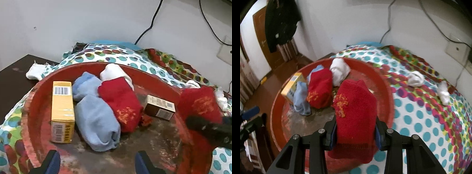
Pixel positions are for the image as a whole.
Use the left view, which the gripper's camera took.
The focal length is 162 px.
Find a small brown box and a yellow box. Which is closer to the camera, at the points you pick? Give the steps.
Small brown box: pixel (159, 107), depth ≈ 29.6 cm
Yellow box: pixel (61, 112), depth ≈ 21.1 cm
Comparison: 21.1 < 29.6
Closer: yellow box
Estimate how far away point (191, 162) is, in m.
0.242
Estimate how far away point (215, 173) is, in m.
0.228
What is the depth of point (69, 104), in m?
0.223
